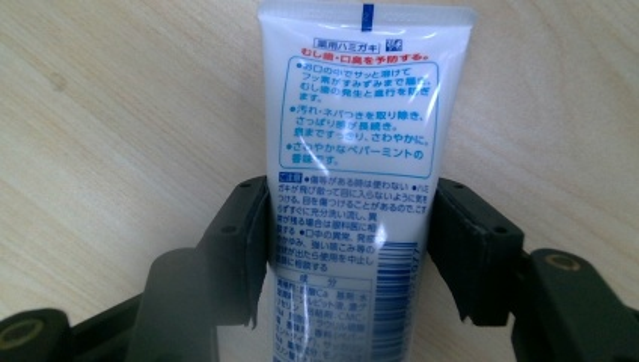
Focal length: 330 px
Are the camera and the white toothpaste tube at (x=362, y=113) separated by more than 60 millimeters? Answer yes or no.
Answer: Yes.
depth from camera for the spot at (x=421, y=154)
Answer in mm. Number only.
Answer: 88
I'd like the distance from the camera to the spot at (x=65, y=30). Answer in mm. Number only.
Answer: 107
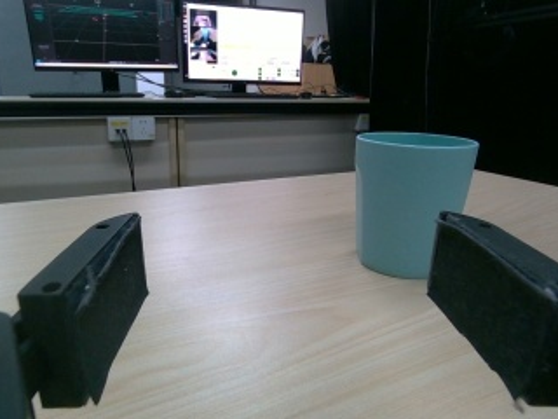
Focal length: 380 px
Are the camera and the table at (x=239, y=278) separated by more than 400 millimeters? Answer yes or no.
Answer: No.
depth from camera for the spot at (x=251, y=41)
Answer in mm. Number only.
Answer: 1738
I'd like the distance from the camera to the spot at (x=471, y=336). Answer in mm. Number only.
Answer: 87
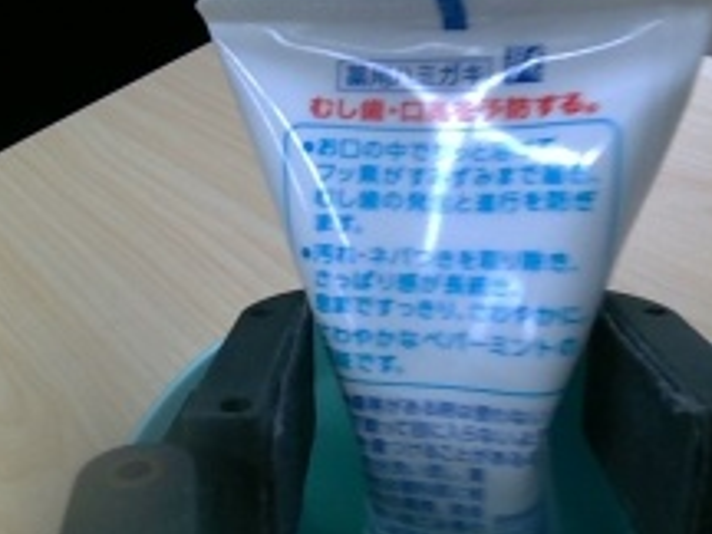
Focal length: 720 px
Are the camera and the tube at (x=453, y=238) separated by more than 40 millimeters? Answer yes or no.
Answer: Yes.
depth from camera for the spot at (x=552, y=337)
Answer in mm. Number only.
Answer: 81
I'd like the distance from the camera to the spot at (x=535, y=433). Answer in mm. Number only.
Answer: 83
